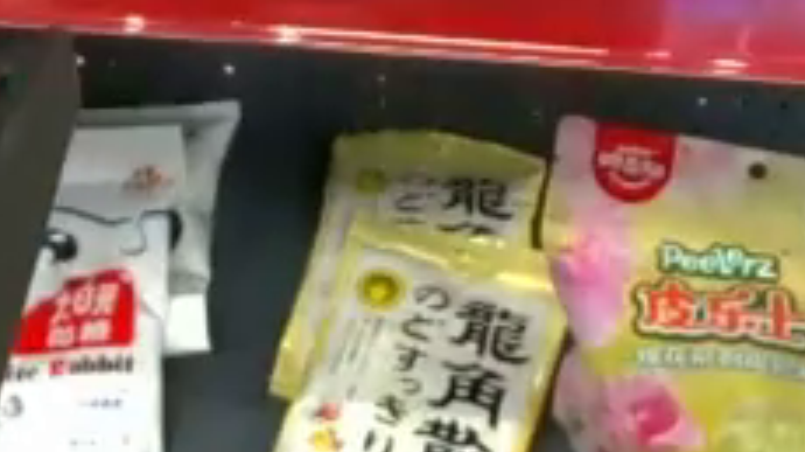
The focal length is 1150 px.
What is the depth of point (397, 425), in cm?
58.9
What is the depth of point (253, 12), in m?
0.255
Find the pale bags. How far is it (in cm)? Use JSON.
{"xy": [428, 355], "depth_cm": 61.8}
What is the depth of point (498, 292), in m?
0.650
